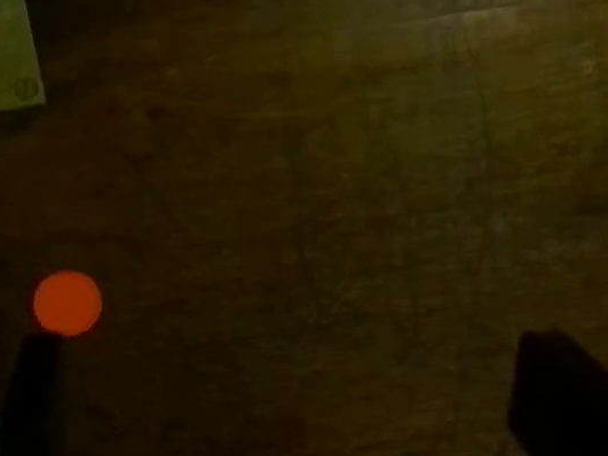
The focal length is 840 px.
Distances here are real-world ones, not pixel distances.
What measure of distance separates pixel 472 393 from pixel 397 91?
15.4 centimetres

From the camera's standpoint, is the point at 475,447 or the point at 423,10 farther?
the point at 475,447

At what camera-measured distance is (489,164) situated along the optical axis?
406 millimetres

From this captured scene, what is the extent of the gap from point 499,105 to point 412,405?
148 millimetres

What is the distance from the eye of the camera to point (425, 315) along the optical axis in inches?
16.53

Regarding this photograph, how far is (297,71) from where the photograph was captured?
376mm

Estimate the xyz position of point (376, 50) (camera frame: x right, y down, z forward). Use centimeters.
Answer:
(3.0, -7.7, 38.1)

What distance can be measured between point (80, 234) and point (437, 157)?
6.53 inches

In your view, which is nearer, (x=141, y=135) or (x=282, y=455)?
(x=141, y=135)

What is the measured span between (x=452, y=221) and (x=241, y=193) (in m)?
0.100

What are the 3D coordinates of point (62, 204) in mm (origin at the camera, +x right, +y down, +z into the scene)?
(-109, -11, 370)

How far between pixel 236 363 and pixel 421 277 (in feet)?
0.317

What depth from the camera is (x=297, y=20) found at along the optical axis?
37.0 cm

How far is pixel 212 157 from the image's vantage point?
14.91 inches

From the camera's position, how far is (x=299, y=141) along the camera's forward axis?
1.265 feet

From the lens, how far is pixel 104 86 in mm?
359

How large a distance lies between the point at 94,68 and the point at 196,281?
0.358 feet

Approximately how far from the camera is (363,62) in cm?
38.2

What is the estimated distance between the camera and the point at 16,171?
36.1 cm

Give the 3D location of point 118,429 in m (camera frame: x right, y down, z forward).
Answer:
(-0.091, 0.100, 0.405)
